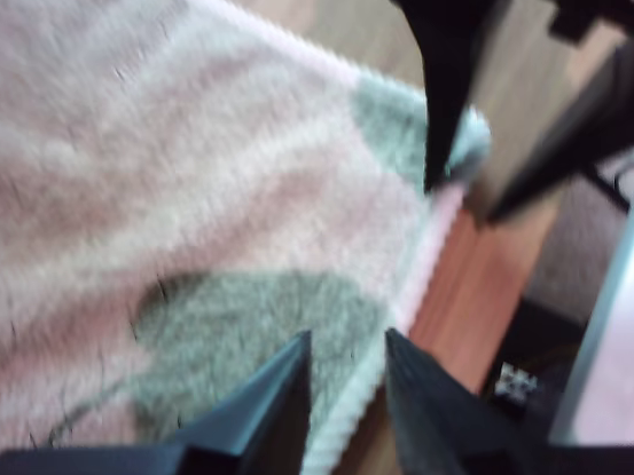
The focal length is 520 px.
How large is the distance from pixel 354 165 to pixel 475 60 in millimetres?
79

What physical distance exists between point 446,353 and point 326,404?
0.159ft

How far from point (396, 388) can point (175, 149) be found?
153 mm

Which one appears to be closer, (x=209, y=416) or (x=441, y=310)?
(x=209, y=416)

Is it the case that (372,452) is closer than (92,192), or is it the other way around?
(372,452)

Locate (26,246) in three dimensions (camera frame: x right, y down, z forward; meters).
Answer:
(-0.118, 0.004, 0.215)

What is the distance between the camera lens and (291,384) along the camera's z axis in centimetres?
10.4

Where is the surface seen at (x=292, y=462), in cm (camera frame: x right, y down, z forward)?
(-0.5, 4.7, 10.8)

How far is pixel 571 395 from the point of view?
193 mm

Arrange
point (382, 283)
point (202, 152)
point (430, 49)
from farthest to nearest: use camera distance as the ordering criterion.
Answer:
point (202, 152) > point (382, 283) > point (430, 49)

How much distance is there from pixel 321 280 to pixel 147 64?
0.137m

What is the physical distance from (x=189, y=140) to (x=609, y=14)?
0.163 m

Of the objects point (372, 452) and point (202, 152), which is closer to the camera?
point (372, 452)

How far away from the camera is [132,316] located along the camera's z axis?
198mm

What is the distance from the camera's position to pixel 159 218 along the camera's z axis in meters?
0.210

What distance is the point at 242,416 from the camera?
0.090 meters

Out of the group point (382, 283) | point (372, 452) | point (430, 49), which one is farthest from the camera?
point (382, 283)

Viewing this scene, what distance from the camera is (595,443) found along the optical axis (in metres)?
0.180

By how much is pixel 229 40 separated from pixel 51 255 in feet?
0.422

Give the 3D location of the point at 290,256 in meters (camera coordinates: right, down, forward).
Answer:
(-0.011, 0.008, 0.208)

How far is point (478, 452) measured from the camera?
7.3cm

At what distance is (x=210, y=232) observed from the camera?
20.7 cm

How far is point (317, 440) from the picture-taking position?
0.596 ft
